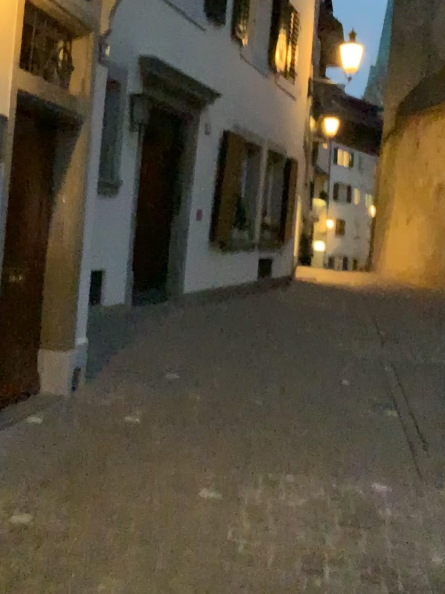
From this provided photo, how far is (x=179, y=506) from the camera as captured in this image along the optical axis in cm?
379

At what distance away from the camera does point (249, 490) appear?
4.10 m

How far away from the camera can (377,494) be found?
4.25 m

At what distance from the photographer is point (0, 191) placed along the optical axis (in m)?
4.35

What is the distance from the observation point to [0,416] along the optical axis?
4793 millimetres

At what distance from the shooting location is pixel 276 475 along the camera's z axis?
172 inches
